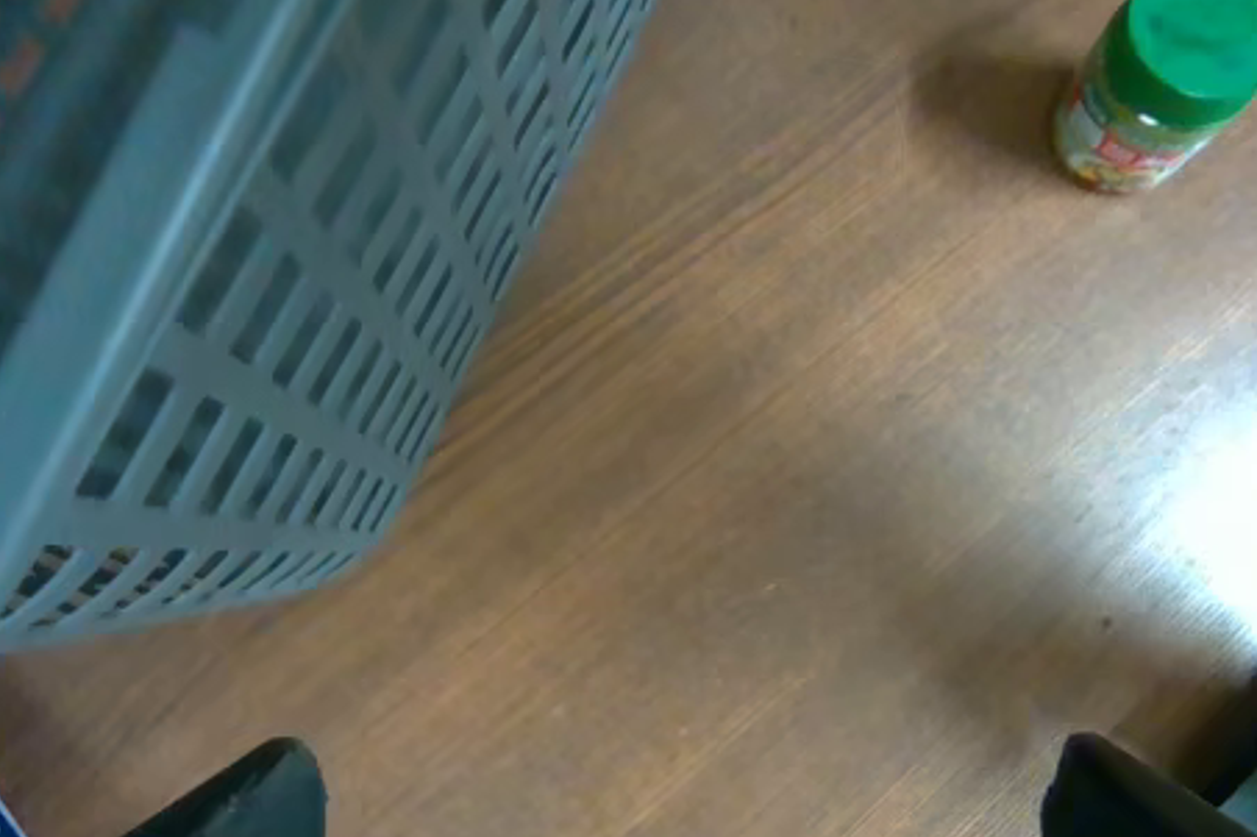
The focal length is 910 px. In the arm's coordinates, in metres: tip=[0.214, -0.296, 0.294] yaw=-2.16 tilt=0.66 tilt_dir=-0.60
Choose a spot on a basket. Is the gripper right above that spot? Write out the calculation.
Basket: pixel (196, 176)
Going straight down, the gripper lands at: (706, 685)
Error right in the picture ≈ -0.079 m
Error up in the picture ≈ 0.083 m
Picture right, in the arm's axes = (cos(yaw), sin(yaw)) = (cos(-2.16), sin(-2.16)) = (-0.556, -0.831)
Picture up, in the arm's axes = (-sin(yaw), cos(yaw)) = (0.831, -0.556)
Move = error right × picture right + error up × picture up = -0.079 × (-0.556, -0.831) + 0.083 × (0.831, -0.556) = (0.113, 0.020) m
New position = tip + move = (0.214, -0.296) + (0.113, 0.020) = (0.327, -0.276) m
Distance to move = √(0.113² + 0.020²) = 0.115 m
Lined up (within 0.02 m)? 0.115 ≥ 0.02, so no
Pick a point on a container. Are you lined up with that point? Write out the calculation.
Container: pixel (1197, 40)
Going straight down, the gripper lands at: (706, 685)
Error right in the picture ≈ 0.191 m
Error up in the picture ≈ 0.255 m
Picture right, in the arm's axes = (cos(yaw), sin(yaw)) = (cos(-2.16), sin(-2.16)) = (-0.556, -0.831)
Picture up, in the arm's axes = (-sin(yaw), cos(yaw)) = (0.831, -0.556)
Move = error right × picture right + error up × picture up = 0.191 × (-0.556, -0.831) + 0.255 × (0.831, -0.556) = (0.106, -0.301) m
New position = tip + move = (0.214, -0.296) + (0.106, -0.301) = (0.320, -0.597) m
Distance to move = √(0.106² + (-0.301)²) = 0.319 m
Lined up (within 0.02 m)? 0.319 ≥ 0.02, so no
